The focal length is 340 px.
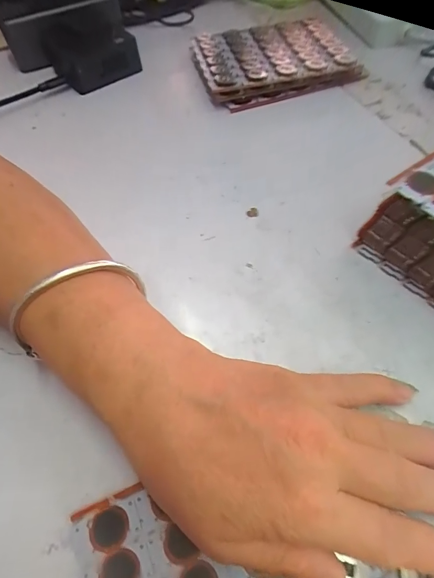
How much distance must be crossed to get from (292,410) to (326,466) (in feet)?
0.078

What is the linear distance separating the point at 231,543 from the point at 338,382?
0.288 ft

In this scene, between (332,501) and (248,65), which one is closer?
(332,501)

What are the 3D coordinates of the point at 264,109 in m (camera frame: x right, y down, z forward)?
(0.046, -0.172, 0.330)

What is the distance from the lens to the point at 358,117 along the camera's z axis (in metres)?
0.313

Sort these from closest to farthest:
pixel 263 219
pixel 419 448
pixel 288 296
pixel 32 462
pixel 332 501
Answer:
pixel 332 501 → pixel 419 448 → pixel 32 462 → pixel 288 296 → pixel 263 219

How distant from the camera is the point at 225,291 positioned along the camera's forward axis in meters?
0.225

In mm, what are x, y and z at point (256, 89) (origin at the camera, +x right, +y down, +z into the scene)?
(37, -189, 326)

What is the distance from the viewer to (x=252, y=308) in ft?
0.721

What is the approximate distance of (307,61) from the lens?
1.111ft

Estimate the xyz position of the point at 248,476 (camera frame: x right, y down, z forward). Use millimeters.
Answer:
(12, 70, 130)

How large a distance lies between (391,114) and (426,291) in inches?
7.50

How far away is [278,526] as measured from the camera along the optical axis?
0.126m

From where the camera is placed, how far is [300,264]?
233 millimetres

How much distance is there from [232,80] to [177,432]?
1.025 ft

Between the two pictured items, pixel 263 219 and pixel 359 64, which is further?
pixel 359 64

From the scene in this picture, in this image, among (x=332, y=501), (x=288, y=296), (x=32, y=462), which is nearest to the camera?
(x=332, y=501)

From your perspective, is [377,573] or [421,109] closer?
[377,573]

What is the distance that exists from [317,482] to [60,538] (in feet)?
0.408

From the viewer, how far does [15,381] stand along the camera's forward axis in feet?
0.658

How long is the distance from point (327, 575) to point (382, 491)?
0.130 feet

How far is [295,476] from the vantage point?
0.424ft

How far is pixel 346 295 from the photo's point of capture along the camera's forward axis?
22.3cm
